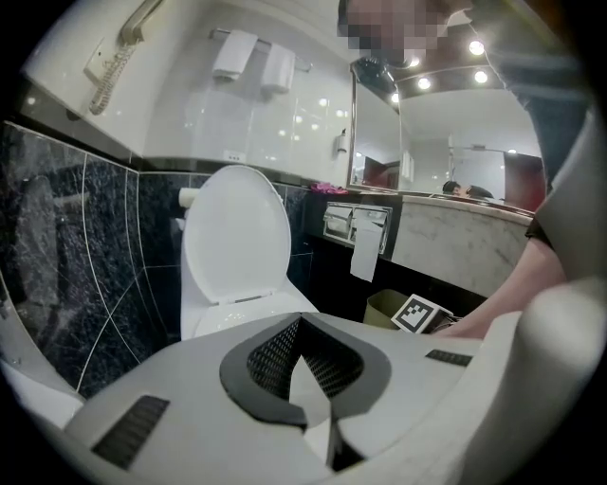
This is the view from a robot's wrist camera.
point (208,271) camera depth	39 centimeters
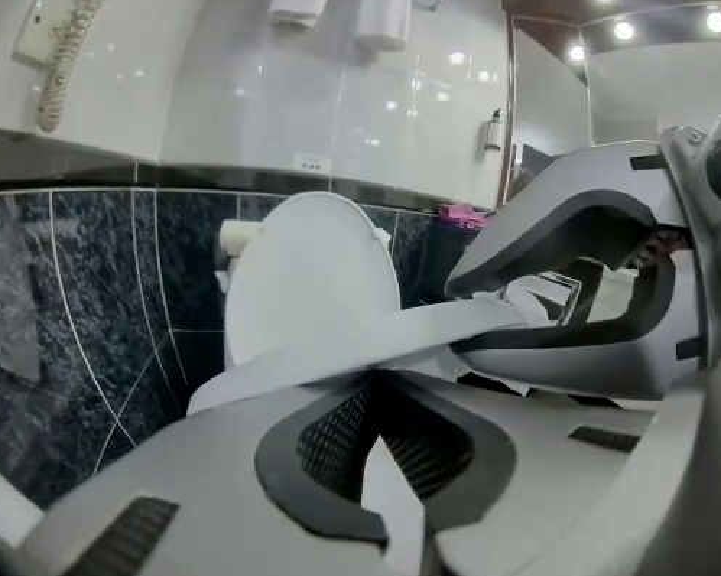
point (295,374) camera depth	9 centimeters
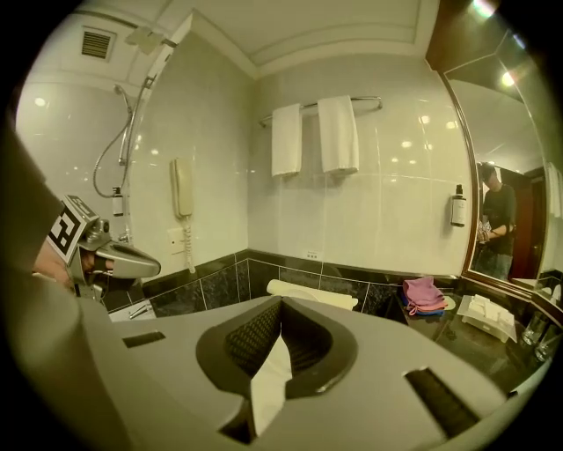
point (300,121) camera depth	50 centimeters
